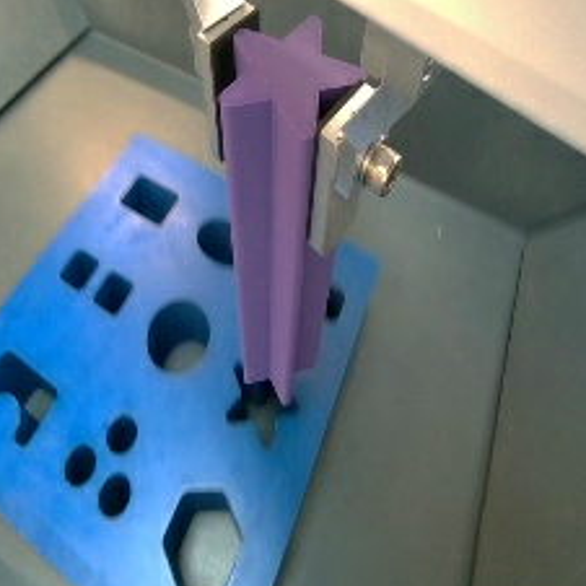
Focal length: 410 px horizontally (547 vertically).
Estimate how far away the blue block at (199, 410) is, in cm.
26.8
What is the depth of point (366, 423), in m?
0.301
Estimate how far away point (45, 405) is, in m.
0.305
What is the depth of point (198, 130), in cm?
44.3
